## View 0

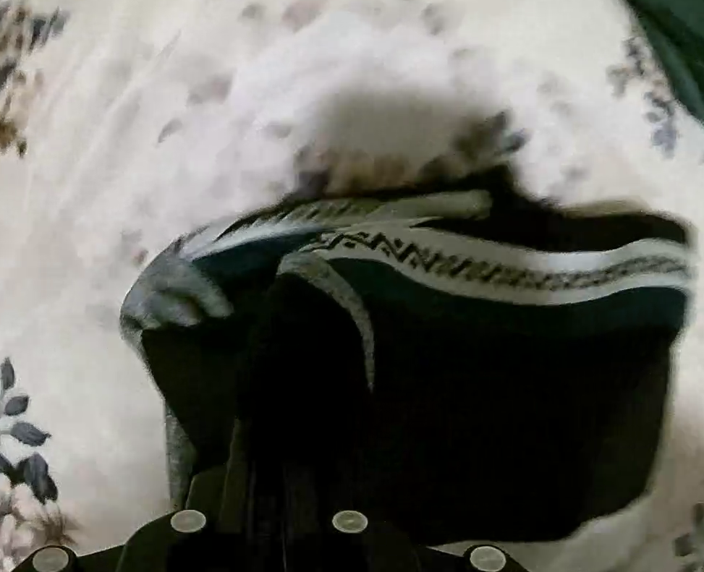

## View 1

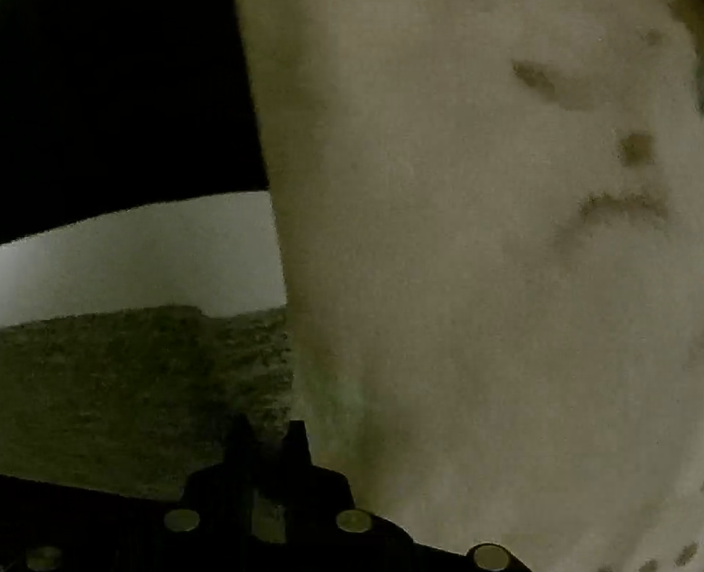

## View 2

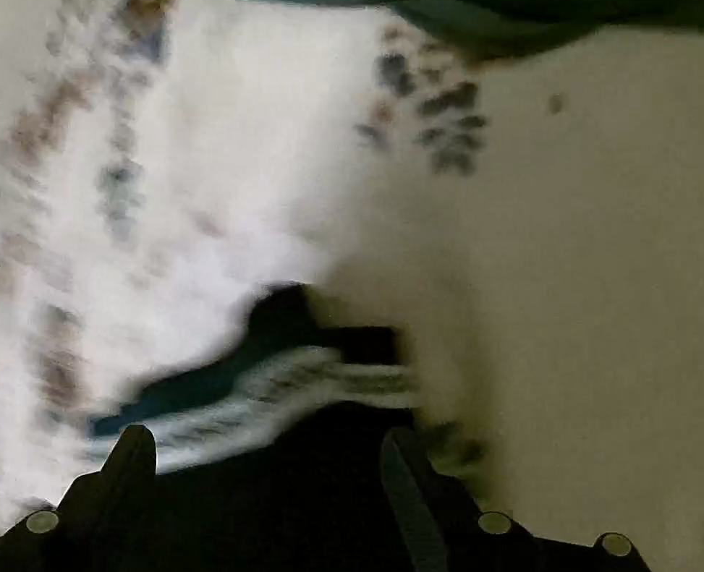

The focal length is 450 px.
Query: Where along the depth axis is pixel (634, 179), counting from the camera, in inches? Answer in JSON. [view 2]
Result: {"result_in": 4.5}
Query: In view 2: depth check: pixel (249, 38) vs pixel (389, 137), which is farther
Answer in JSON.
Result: {"result": "pixel (249, 38)"}
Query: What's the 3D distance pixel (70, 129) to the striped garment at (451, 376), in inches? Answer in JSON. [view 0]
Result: {"result_in": 8.2}
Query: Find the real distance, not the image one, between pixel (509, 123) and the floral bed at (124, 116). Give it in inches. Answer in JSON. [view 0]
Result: {"result_in": 7.1}
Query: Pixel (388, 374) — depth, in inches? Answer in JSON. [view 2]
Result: {"result_in": 6.2}
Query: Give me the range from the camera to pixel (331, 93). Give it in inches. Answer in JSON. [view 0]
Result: {"result_in": 7.4}
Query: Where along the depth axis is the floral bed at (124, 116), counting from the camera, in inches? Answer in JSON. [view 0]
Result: {"result_in": 7.2}
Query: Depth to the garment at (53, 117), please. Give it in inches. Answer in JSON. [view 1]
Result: {"result_in": 3.4}
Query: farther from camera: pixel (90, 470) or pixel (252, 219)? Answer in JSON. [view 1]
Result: {"result": "pixel (90, 470)"}
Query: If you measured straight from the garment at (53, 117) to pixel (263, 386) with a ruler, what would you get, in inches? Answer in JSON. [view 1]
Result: {"result_in": 3.4}
